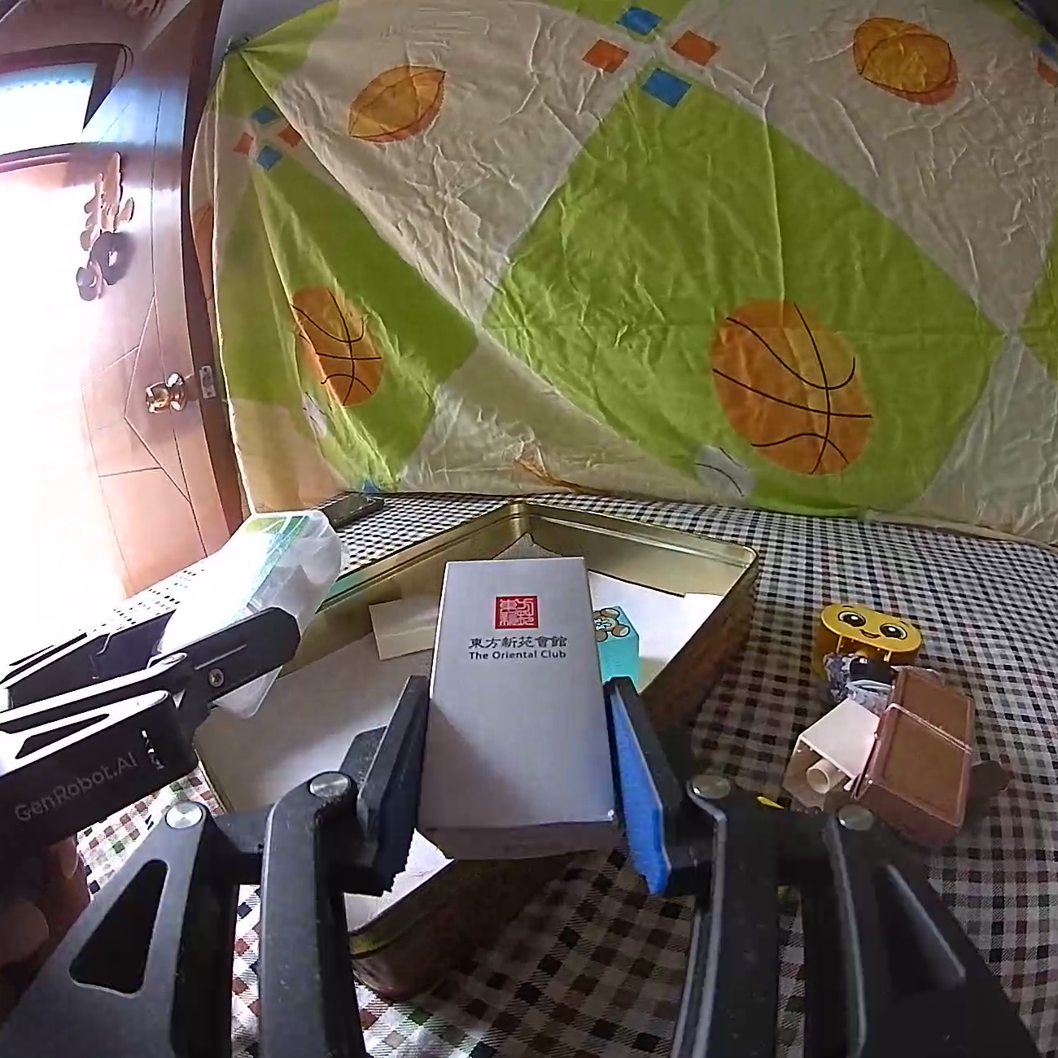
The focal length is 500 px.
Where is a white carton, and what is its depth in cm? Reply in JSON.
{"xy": [517, 780], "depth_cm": 9.4}
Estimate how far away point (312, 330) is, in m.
0.55
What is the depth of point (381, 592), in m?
0.32
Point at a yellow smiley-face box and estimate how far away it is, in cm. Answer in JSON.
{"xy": [846, 626], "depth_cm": 22.2}
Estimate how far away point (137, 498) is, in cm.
86.2
